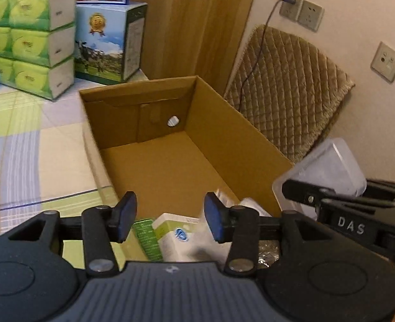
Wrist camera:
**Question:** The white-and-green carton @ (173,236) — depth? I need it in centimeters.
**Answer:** 24.1 cm or so.

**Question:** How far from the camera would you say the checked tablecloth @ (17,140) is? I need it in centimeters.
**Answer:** Roughly 36.1 cm from the viewpoint.

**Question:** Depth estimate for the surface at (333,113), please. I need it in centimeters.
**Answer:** Roughly 60.7 cm from the viewpoint.

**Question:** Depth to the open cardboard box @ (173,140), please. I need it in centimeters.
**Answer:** I'd estimate 46.7 cm.

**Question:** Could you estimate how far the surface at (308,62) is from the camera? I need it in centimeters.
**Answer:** About 62.4 cm.

